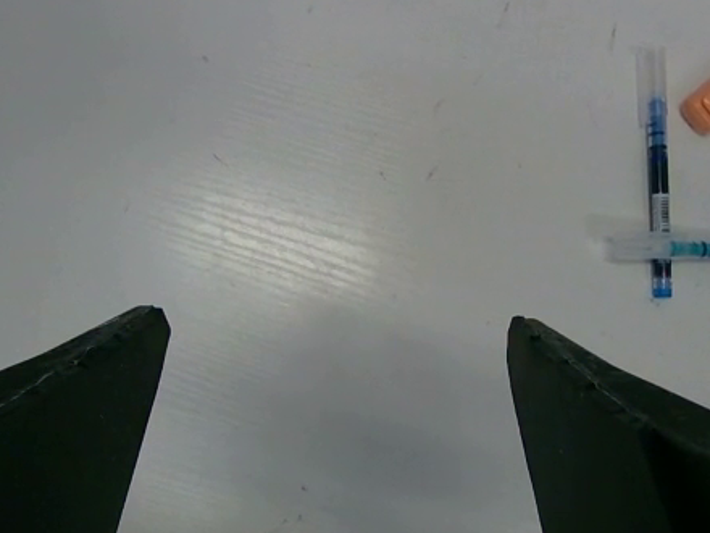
Operator: Work out how far the spot at (644, 214) is from the camera's viewpoint. [metres] Digits only.
Robot: 0.352
Operator: what is distance of the spot at (651, 370) to the camera
[metres] Digits only.
Robot: 0.347
Operator: What's the distance between the spot at (664, 273) and the spot at (541, 407)? [metres] Digits only.
Robot: 0.261
Operator: Work out how far the spot at (664, 273) is from the camera's viewpoint. [metres] Digits only.
Robot: 0.345
Operator: Depth ordering question: the spot at (96, 482) in front of the spot at (10, 499) relative to the camera?
Robot: No.
Operator: Depth of the spot at (270, 407) from the viewer? [metres] Digits only.
Robot: 0.339
Operator: What distance is the spot at (541, 407) from the camera at? [metres] Digits only.
Robot: 0.122
Operator: Any idea how far the spot at (644, 214) is from the spot at (10, 499)? [metres] Digits only.
Robot: 0.343
